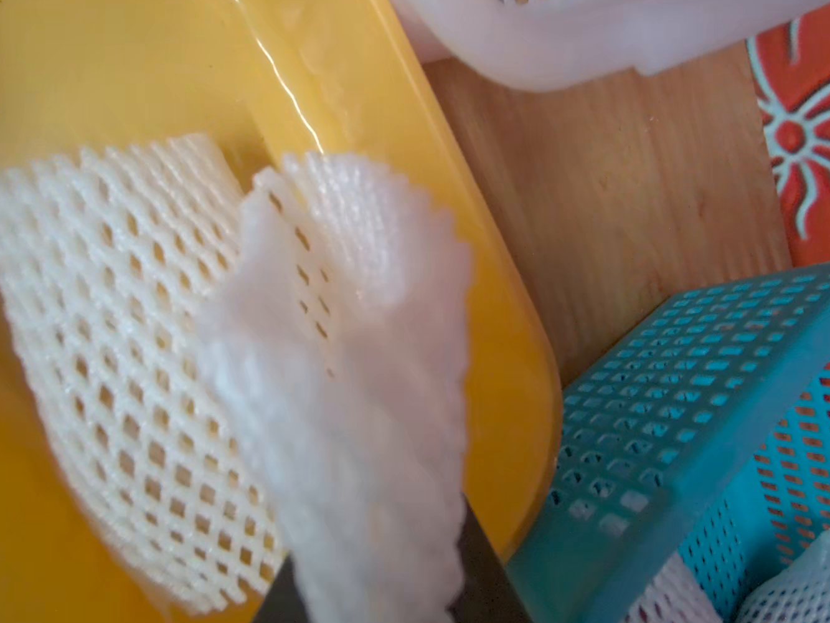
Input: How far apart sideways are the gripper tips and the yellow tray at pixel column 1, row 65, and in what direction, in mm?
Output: 124 mm left
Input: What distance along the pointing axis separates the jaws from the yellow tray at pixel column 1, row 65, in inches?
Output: ~3.2 in
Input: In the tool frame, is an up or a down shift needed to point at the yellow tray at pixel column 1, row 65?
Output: up
